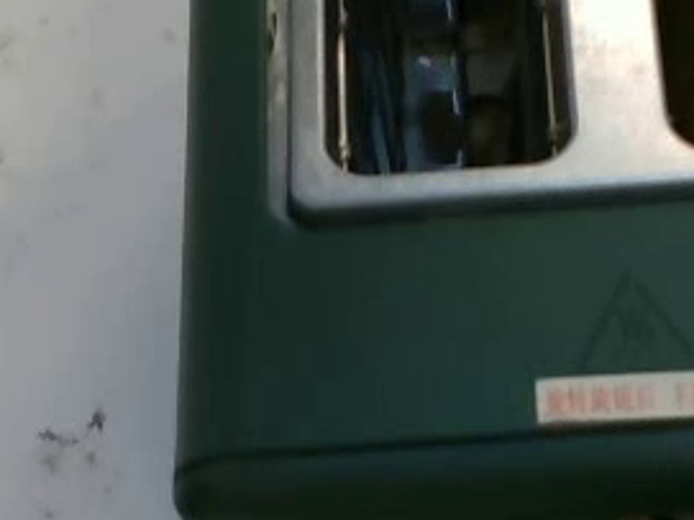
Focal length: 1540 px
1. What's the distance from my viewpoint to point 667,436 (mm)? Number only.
191
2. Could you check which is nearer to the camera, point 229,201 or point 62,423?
point 229,201
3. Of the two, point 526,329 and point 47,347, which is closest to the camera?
point 526,329
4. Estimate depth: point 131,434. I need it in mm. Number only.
375
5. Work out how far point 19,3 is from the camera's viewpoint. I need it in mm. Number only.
444
